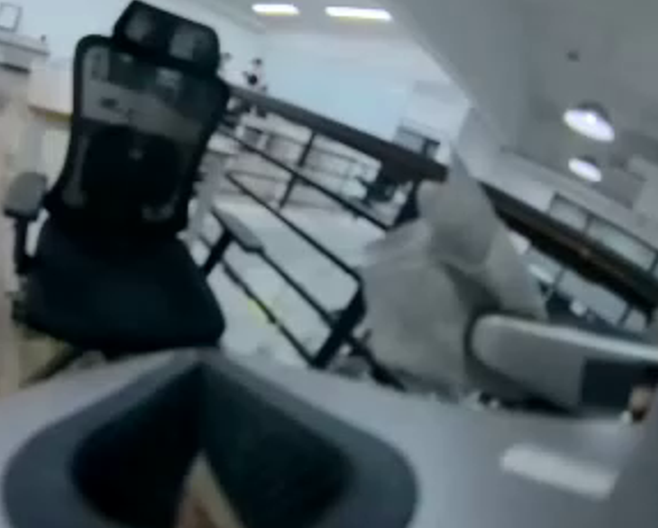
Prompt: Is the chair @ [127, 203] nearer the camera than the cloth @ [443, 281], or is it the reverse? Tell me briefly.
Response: Looking at the chair @ [127, 203] and the cloth @ [443, 281], the camera sits closer to the cloth.

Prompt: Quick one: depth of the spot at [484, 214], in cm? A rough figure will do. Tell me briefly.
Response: The camera is separated from the spot at [484, 214] by 18 cm.

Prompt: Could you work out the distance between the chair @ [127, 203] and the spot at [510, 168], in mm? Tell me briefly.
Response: From the chair @ [127, 203] to the spot at [510, 168] it is 7529 mm.

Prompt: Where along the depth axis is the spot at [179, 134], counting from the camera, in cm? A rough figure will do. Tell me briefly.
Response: The distance from the camera to the spot at [179, 134] is 93 cm.

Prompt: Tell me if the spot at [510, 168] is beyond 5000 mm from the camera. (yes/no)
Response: Yes.

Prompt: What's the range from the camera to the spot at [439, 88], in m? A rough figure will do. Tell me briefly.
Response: The distance between the lens and the spot at [439, 88] is 5.31 m.

